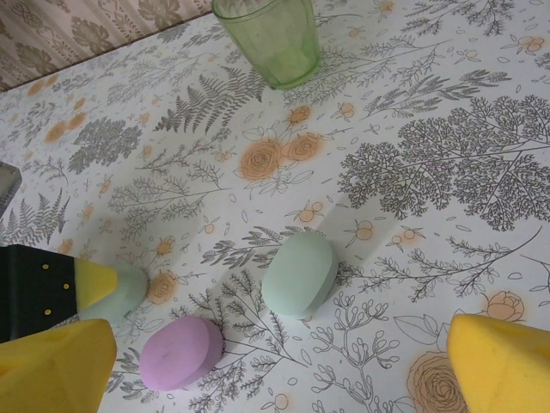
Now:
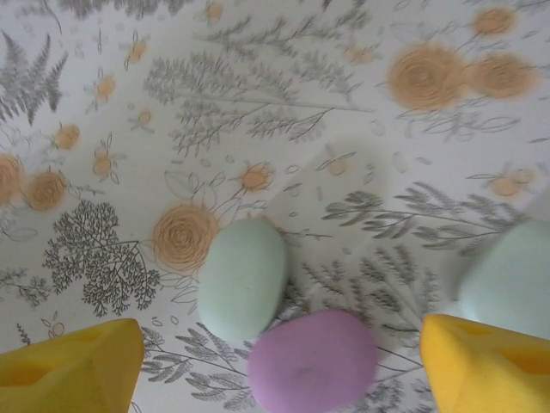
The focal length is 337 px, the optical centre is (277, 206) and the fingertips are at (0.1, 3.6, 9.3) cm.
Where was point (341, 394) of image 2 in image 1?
[186, 366]
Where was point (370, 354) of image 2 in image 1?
[205, 338]
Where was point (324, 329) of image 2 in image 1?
[180, 327]
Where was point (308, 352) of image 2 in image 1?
[169, 343]
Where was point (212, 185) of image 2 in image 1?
[141, 257]
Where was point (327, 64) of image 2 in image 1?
[206, 165]
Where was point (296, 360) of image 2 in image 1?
[162, 350]
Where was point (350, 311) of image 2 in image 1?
[214, 320]
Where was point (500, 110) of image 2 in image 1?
[303, 168]
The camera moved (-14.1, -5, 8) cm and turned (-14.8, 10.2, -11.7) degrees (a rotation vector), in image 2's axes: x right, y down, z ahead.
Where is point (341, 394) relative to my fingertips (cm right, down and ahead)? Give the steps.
In image 1: (186, 366)
Lens distortion: small
Without the rotation = (186, 366) rotated by (14.8, -10.2, 11.7) degrees = (105, 250)
Disparity in x = 105 − 341 = -236 px
Pixels from centre = 105 − 277 = -172 px
Depth = (focal length × move right − pixels from centre × move ahead) / disparity = (337 × (-14.1) − (-172) × 8) / (-236) = (-4751.7 − (-1376)) / (-236) = -3375.7 / (-236) = 14.3 cm
Right of the camera = (x − centre x) × depth / focal length = (341 − 277) × 14.3 / 337 = 2.7 cm
Down from the camera = (y − centre y) × depth / focal length = (394 − 206) × 14.3 / 337 = 8.0 cm
From the fingertips = (right, down, depth) − fingertips = (2.7, 8.0, 14.3) − (0.1, 3.6, 9.3) = (2.6, 4.4, 5.0) cm
Is that point where the fingertips would close? no
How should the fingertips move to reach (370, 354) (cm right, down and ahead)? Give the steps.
In image 1: (205, 338)
Lens distortion: small
Without the rotation = (205, 338) rotated by (14.8, -10.2, 11.7) degrees = (129, 227)
Disparity in x = 129 − 370 = -241 px
Pixels from centre = 129 − 277 = -148 px
Depth = (focal length × move right − pixels from centre × move ahead) / disparity = (337 × (-14.1) − (-148) × 8) / (-241) = (-4751.7 − (-1184)) / (-241) = -3567.7 / (-241) = 14.8 cm
Right of the camera = (x − centre x) × depth / focal length = (370 − 277) × 14.8 / 337 = 4.1 cm
Down from the camera = (y − centre y) × depth / focal length = (354 − 206) × 14.8 / 337 = 6.5 cm
From the fingertips = (right, down, depth) − fingertips = (4.1, 6.5, 14.8) − (0.1, 3.6, 9.3) = (4.0, 2.9, 5.5) cm
Is that point where the fingertips would close? no
